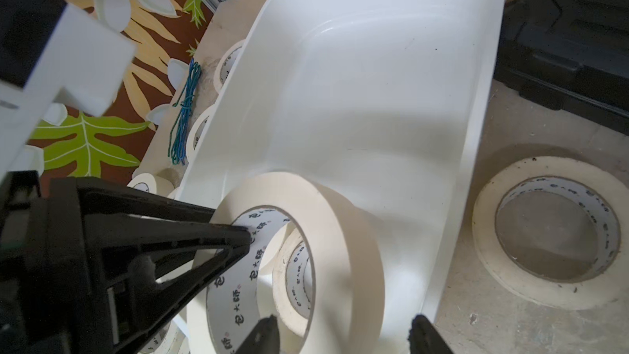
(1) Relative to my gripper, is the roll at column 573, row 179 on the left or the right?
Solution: right
